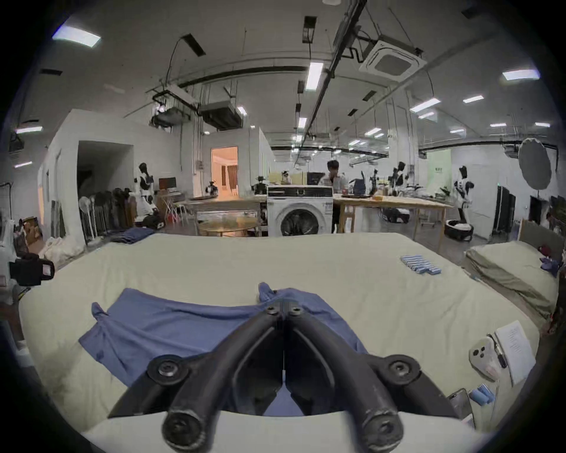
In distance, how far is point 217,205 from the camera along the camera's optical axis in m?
1.593

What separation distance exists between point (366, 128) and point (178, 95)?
8512 mm

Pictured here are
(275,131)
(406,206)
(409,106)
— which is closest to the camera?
(406,206)

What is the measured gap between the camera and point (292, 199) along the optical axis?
1.465 m

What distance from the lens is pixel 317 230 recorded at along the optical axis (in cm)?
157.5

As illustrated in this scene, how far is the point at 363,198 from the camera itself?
1582 millimetres

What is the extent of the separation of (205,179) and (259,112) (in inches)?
181.54

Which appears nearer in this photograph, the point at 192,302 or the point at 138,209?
the point at 192,302

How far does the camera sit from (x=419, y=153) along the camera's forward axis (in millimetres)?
4984

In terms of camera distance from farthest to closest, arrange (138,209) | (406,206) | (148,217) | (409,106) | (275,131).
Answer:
(275,131) → (409,106) → (138,209) → (148,217) → (406,206)

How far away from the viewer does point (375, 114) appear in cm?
609.4

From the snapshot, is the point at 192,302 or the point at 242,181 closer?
the point at 192,302

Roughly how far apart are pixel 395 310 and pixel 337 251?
1.391 feet

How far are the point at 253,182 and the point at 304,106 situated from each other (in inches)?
202.70

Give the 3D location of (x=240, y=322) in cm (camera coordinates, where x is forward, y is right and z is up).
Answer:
(35.3, -10.2, -23.0)

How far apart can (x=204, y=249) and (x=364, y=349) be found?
0.795 meters

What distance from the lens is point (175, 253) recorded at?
722 mm

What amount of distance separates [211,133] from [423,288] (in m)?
7.531

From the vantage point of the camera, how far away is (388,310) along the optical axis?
36.2cm

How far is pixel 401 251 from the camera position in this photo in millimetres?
716

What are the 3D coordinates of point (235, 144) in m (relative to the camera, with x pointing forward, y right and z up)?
(5.933, -1.887, 3.237)

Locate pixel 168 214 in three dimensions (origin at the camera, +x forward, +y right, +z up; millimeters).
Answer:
(3998, -3214, 338)

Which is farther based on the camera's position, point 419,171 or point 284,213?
point 419,171
